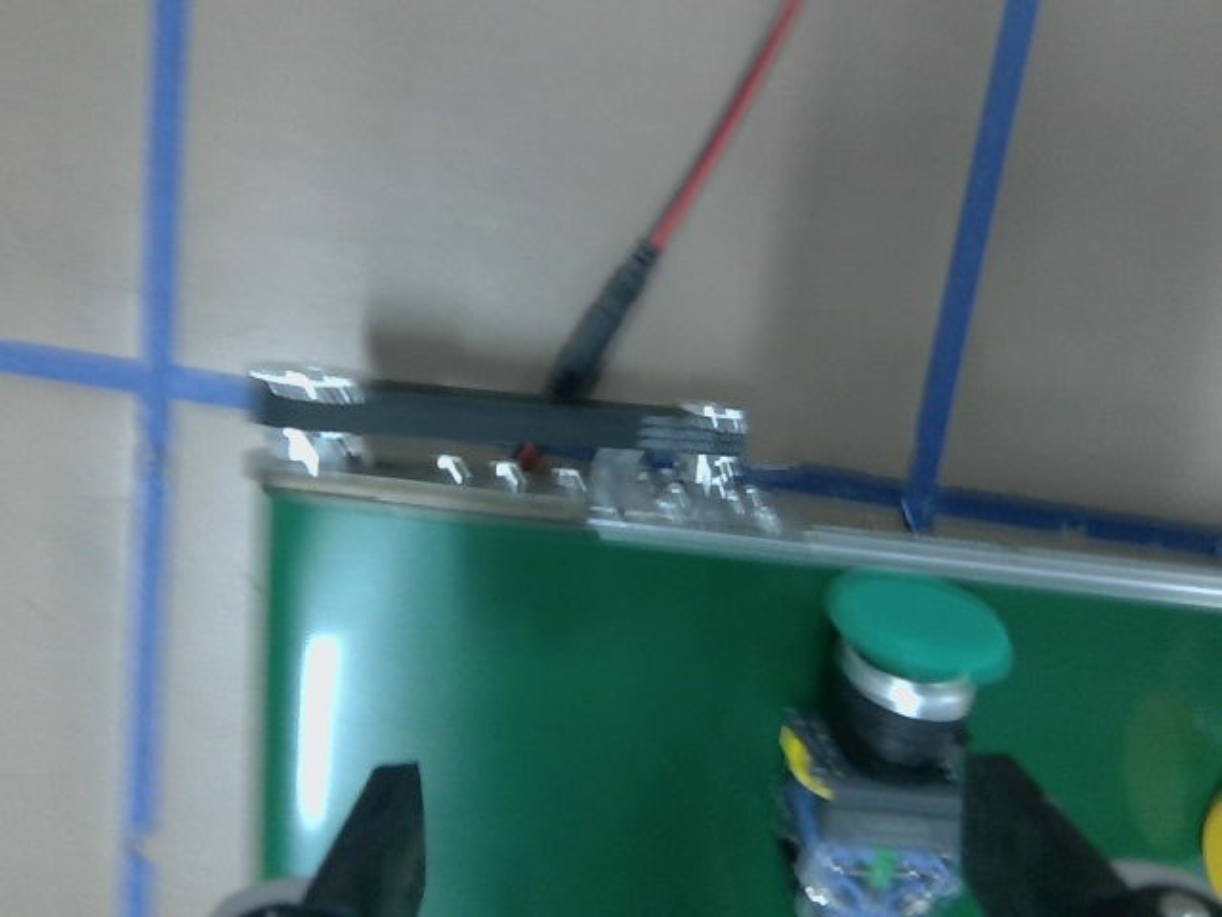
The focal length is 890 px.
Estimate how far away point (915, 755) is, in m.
0.218
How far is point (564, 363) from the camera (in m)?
0.269
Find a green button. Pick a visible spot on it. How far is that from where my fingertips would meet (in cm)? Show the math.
Where the fingertips would meet: pixel (684, 779), depth ≈ 16.0 cm
Green button: pixel (927, 631), depth ≈ 21.5 cm
Ahead = object depth - fingertip depth = 21.5 - 16.0 = 5.5 cm
Right of the fingertips ≈ 6.3 cm
Down from the fingertips ≈ -1.6 cm
Straight-line distance = √(ahead² + right² + down²) = √(5.5² + 6.3² + (-1.6)²) = 8.5 cm
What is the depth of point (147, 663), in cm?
28.8
